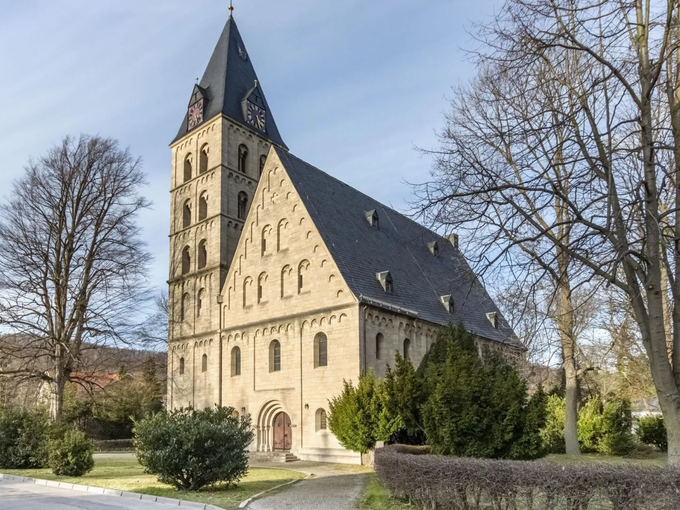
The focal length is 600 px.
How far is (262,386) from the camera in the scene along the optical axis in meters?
28.3

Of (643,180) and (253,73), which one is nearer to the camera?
(643,180)

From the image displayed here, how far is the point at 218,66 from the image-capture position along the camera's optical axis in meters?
38.8

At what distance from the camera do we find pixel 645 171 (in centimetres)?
1081

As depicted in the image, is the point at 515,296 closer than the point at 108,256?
Yes

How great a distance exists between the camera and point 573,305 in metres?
25.6

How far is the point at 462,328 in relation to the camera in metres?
19.6

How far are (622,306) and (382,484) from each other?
13.3 m

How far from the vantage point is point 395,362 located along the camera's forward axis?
26.0 m

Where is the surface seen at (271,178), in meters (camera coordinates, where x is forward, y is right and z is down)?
(30.42, -3.49, -3.91)

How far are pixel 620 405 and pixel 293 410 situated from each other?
15151mm

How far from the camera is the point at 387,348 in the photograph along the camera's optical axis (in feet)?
87.6

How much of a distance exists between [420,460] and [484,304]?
28507 millimetres

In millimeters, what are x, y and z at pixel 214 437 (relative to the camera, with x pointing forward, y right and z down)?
(15262, -3235, 4684)

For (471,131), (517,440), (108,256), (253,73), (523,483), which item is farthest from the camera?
(253,73)

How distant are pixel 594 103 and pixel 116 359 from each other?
25845 millimetres

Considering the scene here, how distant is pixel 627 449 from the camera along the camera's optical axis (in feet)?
89.6

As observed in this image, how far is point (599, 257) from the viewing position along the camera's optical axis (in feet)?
35.9

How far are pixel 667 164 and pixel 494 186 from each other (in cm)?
380

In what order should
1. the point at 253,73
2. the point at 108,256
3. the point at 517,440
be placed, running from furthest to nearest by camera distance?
1. the point at 253,73
2. the point at 108,256
3. the point at 517,440

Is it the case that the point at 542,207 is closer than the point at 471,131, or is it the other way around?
the point at 542,207

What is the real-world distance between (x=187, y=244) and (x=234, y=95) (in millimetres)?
9879

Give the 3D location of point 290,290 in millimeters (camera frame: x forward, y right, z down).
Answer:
(28353, -2364, 1711)
